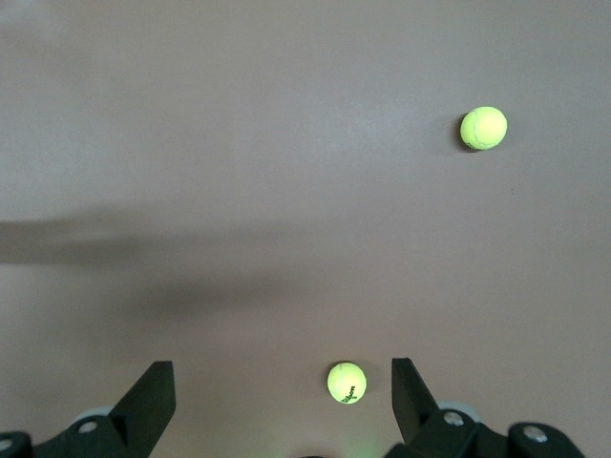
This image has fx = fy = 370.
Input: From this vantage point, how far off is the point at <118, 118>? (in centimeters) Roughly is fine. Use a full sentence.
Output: From the lens, the point at <118, 118> is about 62 centimeters away.
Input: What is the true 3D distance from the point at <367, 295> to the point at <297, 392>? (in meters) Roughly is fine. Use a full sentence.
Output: Going straight from the point at <367, 295> to the point at <297, 392> covers 0.23 meters.
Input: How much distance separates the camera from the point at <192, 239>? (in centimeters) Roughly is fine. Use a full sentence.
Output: Along the camera's viewing axis, the point at <192, 239> is 65 centimeters out.
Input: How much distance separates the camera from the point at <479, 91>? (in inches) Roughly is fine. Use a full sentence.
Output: The point at <479, 91> has a depth from the camera of 24 inches.
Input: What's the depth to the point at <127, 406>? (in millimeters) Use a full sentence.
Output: The point at <127, 406> is at a depth of 113 millimeters.
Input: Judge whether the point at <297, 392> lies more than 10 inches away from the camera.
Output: yes
